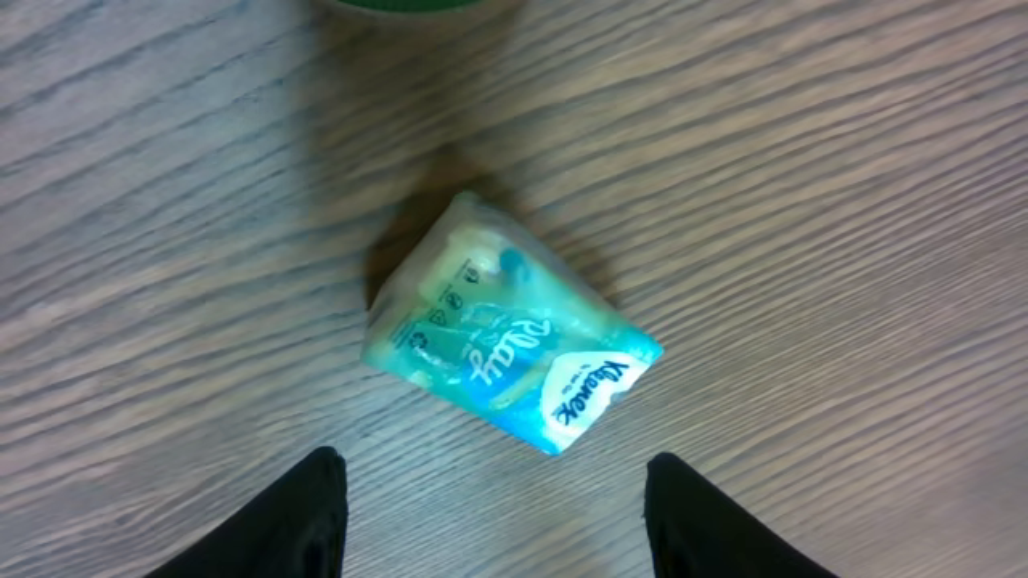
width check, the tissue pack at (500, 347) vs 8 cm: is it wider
no

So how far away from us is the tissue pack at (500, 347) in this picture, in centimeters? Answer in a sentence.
The distance between the lens and the tissue pack at (500, 347) is 14.4 cm.

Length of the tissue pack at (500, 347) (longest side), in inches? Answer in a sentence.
Based on the photo, the length of the tissue pack at (500, 347) is estimated at 3.0 in.

